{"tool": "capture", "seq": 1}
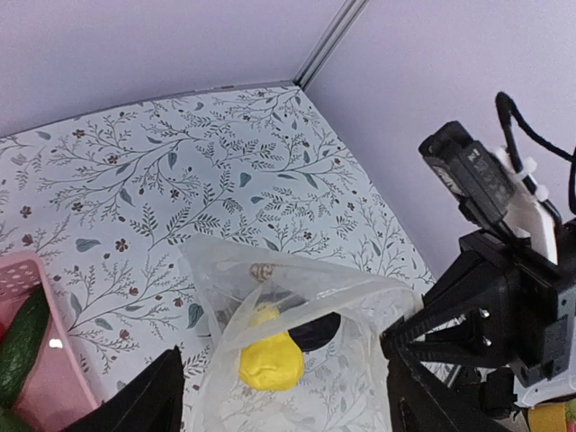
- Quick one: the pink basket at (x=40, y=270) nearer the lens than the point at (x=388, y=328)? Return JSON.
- {"result": false}
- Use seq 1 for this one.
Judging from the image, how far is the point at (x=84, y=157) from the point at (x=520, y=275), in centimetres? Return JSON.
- {"result_cm": 48.8}
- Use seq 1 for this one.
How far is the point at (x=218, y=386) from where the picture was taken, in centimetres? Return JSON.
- {"result_cm": 31.2}
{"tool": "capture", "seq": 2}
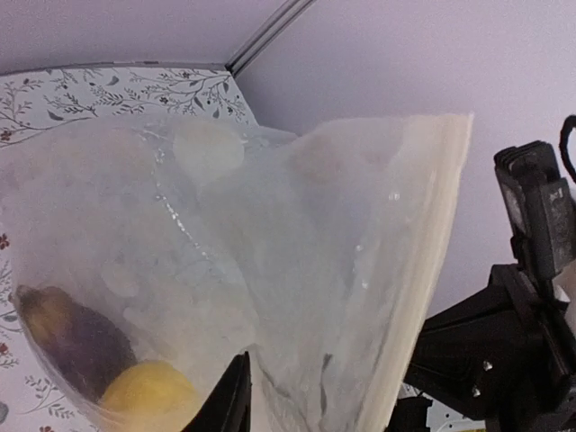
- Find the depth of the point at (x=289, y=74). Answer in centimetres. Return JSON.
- {"result_cm": 59.6}
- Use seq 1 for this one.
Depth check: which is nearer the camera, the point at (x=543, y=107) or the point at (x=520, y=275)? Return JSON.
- {"result": "point at (x=520, y=275)"}
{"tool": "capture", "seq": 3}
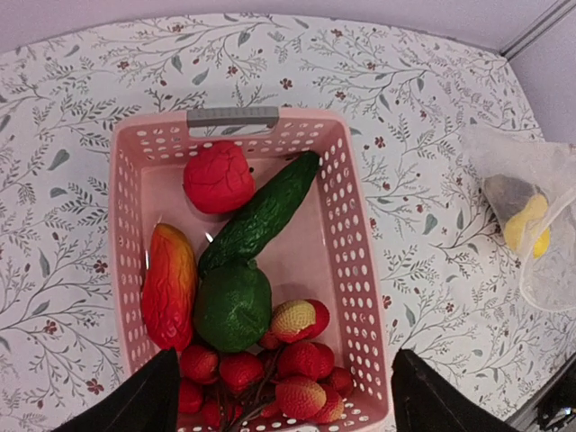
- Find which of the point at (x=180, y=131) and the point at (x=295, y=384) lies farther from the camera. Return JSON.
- {"result": "point at (x=180, y=131)"}
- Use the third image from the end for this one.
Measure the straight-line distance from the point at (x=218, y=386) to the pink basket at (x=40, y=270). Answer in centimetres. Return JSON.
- {"result_cm": 23.0}
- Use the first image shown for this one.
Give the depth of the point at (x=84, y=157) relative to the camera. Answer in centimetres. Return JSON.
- {"result_cm": 36.7}
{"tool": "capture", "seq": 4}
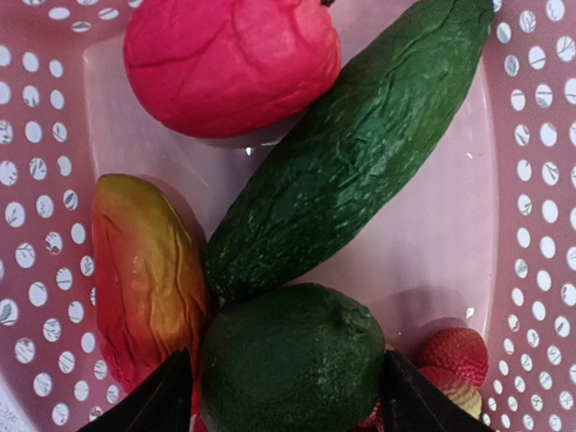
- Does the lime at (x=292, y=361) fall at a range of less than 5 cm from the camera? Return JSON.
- {"result": false}
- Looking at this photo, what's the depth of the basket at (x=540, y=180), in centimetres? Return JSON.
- {"result_cm": 9.2}
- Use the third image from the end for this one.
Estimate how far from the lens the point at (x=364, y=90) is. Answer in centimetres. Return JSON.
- {"result_cm": 52.3}
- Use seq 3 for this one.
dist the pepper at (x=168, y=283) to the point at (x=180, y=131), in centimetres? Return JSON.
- {"result_cm": 13.0}
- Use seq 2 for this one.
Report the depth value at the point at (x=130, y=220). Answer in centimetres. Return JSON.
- {"result_cm": 34.5}
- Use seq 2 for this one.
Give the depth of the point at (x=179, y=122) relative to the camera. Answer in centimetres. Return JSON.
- {"result_cm": 46.1}
